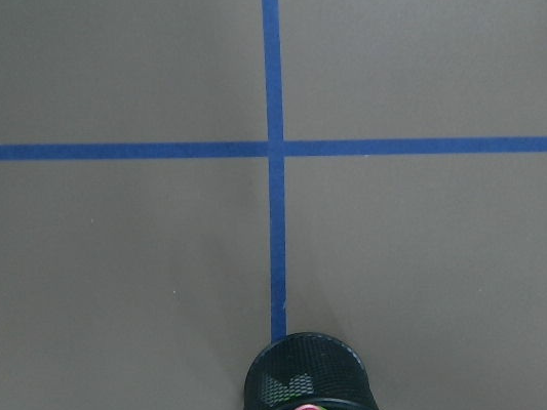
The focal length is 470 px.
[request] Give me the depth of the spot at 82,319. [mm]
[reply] That's 311 mm.
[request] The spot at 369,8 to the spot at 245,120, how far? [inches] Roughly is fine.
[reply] Approximately 4 in.
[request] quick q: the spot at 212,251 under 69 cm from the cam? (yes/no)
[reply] yes
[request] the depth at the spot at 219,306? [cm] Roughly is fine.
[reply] Estimated at 31 cm.
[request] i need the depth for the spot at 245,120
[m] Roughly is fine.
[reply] Its depth is about 0.30 m.
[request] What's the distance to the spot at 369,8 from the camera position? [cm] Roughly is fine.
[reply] Around 29 cm.
